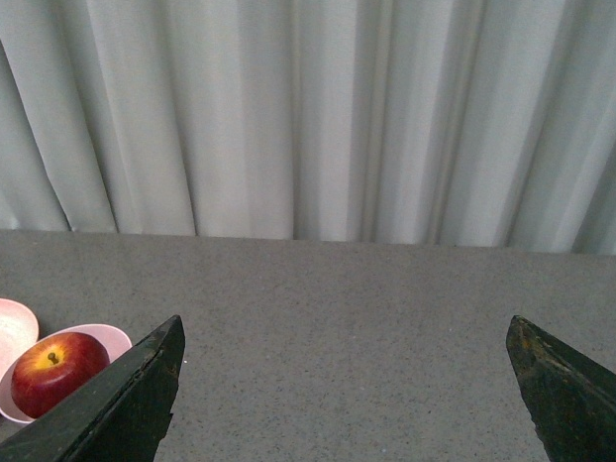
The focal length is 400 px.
Tell me how far into the scene the surface at (139, 99) sits, measured from the camera. In mm, please.
about 561 millimeters
Estimate the distance from the camera to the surface at (353, 60). In mm, please.
about 545 millimeters
Judge whether the surface at (11, 57) lies more than 1000 millimeters away from the camera.
no
How far away does the surface at (549, 273) sit from the point where this was shot, in mm?
about 615 millimeters
Tell me the distance from the viewpoint to the surface at (414, 423). In mm, please.
about 389 millimeters
Does the camera see the surface at (260, 144) from a shorter distance than the surface at (219, 335)?
no
How much is the distance from the surface at (139, 99) to the surface at (219, 335), in mm?
about 351 millimeters
